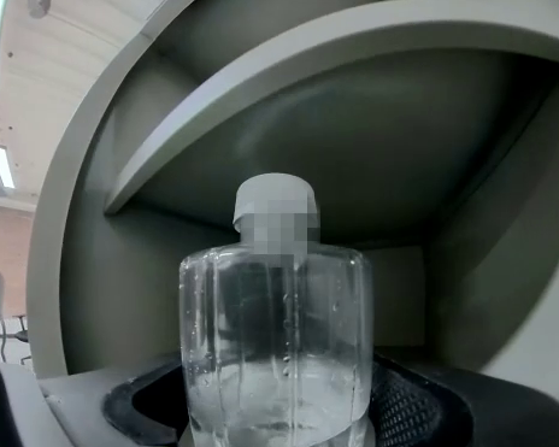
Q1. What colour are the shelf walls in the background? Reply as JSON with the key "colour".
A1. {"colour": "grey"}

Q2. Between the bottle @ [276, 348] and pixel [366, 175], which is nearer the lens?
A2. bottle @ [276, 348]

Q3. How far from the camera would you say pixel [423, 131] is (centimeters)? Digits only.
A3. 8.6

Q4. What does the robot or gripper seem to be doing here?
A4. Gripping or handling a bottle at a shelf

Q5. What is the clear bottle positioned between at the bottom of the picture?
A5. Dark gripper fingers

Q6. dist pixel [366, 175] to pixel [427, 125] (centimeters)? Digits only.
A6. 5.9

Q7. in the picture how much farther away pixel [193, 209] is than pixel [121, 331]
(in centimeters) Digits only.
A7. 7.3

